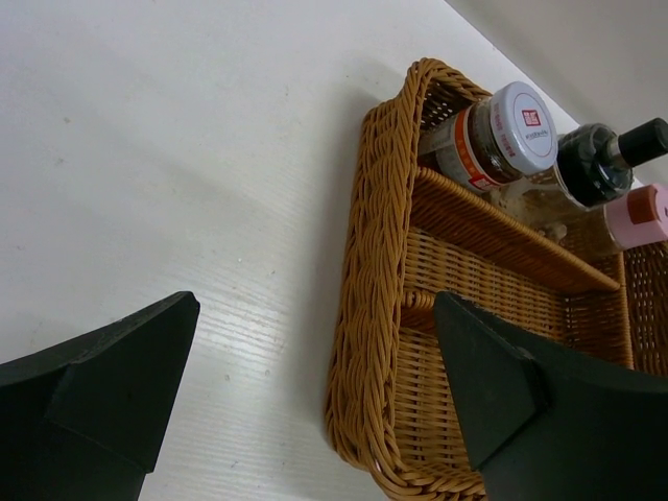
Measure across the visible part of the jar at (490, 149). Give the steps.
True span ≈ 5.7 cm
Edges: (468, 108), (509, 182)
Apparent span = √((509 - 468)² + (182 - 108)²) = 85 px
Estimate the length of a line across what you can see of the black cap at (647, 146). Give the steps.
True span ≈ 2.3 cm
Edges: (638, 126), (653, 158)
Apparent span = √((653 - 638)² + (158 - 126)²) = 35 px
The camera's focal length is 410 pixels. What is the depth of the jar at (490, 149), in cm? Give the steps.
Depth = focal length × true span / apparent span = 410 × 5.7 / 85 = 27.5 cm
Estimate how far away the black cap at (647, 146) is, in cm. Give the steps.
Depth = focal length × true span / apparent span = 410 × 2.3 / 35 = 26.9 cm
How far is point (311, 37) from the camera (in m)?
0.325
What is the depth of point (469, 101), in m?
0.317
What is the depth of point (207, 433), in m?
0.214
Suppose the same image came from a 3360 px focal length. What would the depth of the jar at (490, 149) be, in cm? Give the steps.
Depth = focal length × true span / apparent span = 3360 × 5.7 / 85 = 225.3 cm
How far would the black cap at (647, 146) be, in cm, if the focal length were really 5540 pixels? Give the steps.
Depth = focal length × true span / apparent span = 5540 × 2.3 / 35 = 364.1 cm
